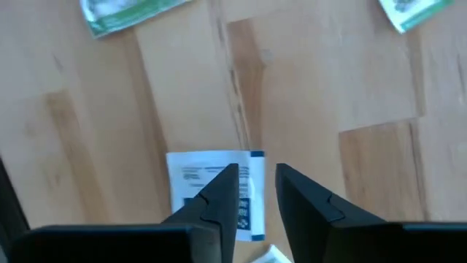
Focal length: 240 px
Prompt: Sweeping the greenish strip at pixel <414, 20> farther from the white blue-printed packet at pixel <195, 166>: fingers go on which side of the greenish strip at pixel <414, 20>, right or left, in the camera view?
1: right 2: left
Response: 2

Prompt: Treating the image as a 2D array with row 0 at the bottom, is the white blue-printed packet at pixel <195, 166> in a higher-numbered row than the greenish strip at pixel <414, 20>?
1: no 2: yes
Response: 1

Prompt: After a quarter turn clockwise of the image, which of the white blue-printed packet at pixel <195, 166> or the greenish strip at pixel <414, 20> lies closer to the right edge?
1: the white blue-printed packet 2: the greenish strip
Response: 2

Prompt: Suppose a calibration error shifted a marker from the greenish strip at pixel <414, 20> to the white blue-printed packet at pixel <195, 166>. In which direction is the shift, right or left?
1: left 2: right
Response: 1

